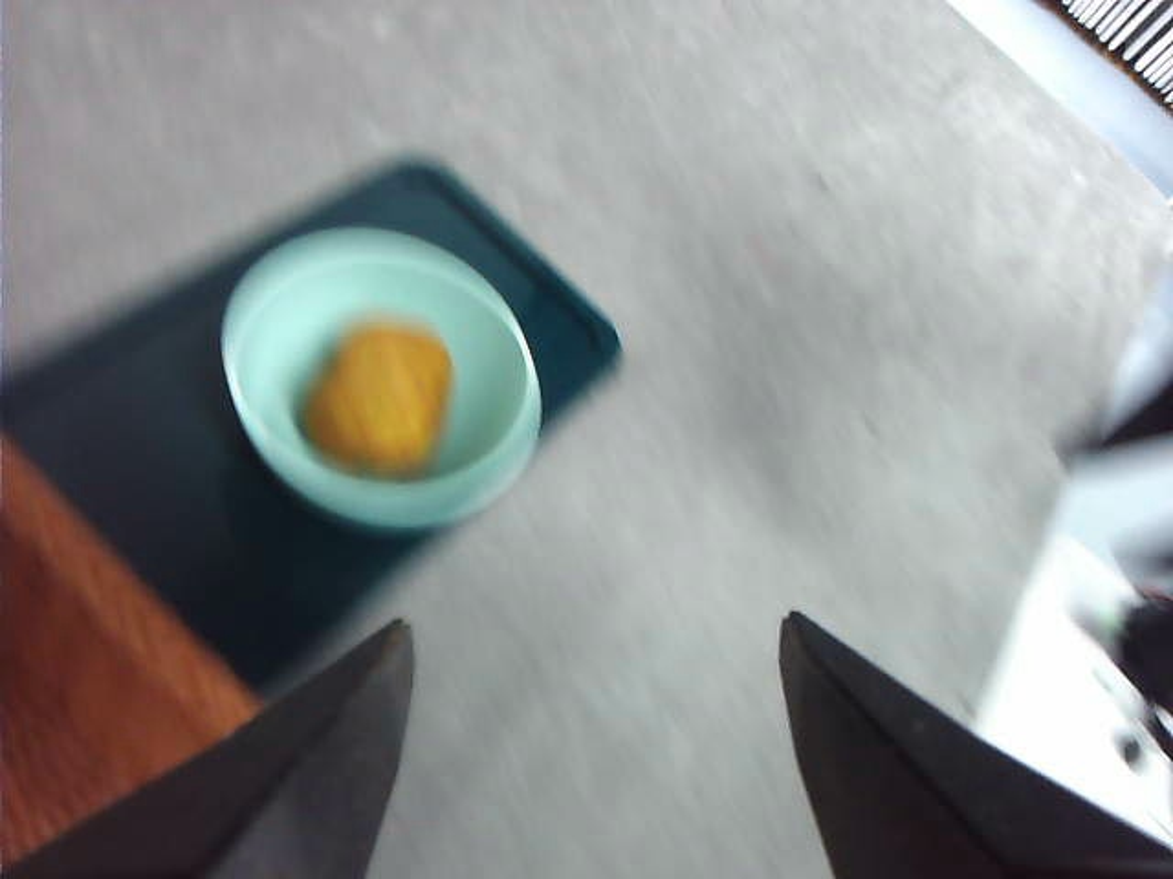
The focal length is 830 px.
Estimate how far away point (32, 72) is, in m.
0.40
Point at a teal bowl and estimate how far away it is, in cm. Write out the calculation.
Location: (277, 310)
Opposite edges: (248, 435), (516, 320)
Size in pixels = √((516 - 248)² + (435 - 320)²) = 292 px
Physical size ≈ 12.4 cm
Distance = focal length × physical size / size in pixels = 830 × 12.4 / 292 = 35.2 cm
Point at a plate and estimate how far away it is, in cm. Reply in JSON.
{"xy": [110, 420], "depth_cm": 33.9}
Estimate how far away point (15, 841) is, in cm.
26.2
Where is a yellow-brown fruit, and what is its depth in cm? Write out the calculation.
Location: (378, 398)
Opposite edges: (313, 382), (448, 413)
Size in pixels = √((448 - 313)² + (413 - 382)²) = 139 px
Physical size ≈ 5.9 cm
Distance = focal length × physical size / size in pixels = 830 × 5.9 / 139 = 35.2 cm
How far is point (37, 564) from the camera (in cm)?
25.9
